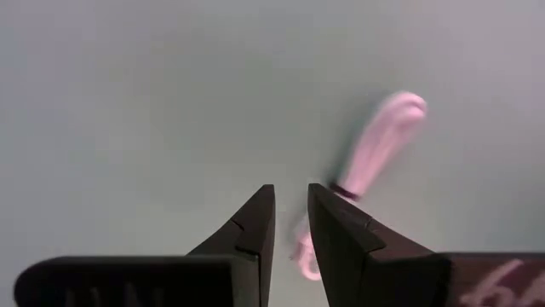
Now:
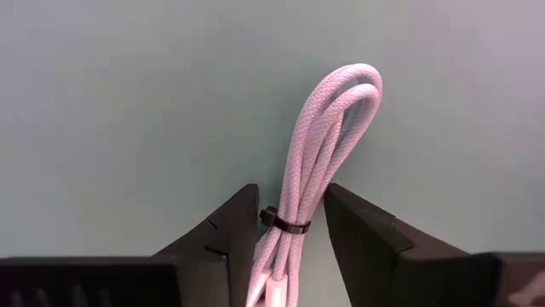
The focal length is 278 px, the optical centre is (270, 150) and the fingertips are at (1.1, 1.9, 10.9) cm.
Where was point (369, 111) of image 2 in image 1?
[411, 129]
